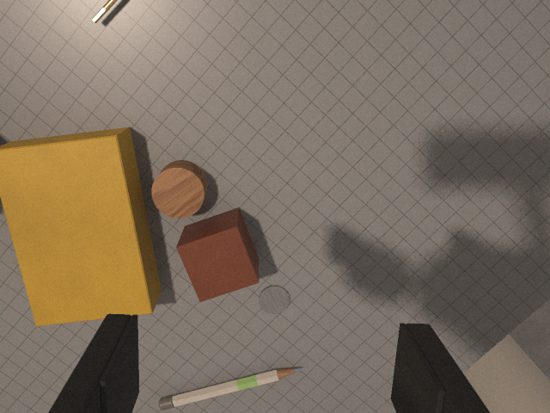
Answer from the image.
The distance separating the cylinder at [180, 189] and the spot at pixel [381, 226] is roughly 14cm.
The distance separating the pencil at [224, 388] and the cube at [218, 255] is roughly 12cm.
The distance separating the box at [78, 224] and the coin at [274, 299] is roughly 14cm.
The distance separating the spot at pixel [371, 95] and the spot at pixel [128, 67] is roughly 15cm.
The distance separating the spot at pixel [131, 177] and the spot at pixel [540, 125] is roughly 26cm.
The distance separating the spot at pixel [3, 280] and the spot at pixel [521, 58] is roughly 37cm.
